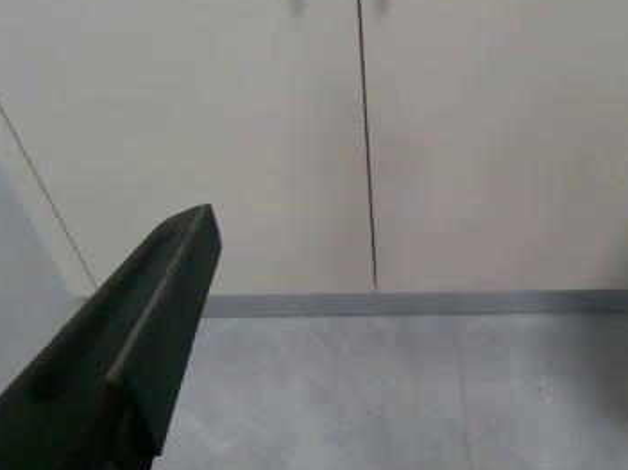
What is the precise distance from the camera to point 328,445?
0.807m

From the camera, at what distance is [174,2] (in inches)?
22.80

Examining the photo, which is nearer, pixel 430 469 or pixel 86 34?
pixel 86 34

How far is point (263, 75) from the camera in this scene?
2.041 ft

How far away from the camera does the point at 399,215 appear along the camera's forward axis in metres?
0.739

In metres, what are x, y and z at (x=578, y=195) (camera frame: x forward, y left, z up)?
(0.687, -0.327, 0.049)

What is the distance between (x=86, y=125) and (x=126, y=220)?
144 mm

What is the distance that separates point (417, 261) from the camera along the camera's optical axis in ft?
2.614

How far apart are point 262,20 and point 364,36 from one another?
10.0cm

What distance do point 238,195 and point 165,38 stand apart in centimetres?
20.7

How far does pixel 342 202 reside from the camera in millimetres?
734

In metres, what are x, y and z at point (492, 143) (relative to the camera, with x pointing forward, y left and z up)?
(0.649, -0.204, 0.105)

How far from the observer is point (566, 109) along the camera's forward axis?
609mm

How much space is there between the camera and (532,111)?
61.5cm

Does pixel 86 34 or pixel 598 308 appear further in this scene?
pixel 598 308

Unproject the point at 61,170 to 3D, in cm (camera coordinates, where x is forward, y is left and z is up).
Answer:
(73.9, 29.8, 7.6)

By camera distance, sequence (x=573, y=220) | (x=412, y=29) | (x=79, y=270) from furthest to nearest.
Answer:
1. (x=79, y=270)
2. (x=573, y=220)
3. (x=412, y=29)

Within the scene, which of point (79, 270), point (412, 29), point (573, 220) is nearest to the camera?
point (412, 29)

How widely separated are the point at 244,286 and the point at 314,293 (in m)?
0.100

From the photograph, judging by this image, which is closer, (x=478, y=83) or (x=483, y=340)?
(x=478, y=83)

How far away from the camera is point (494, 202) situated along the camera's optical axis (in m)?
0.709

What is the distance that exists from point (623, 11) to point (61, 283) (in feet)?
2.580

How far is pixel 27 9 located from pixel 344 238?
1.385ft
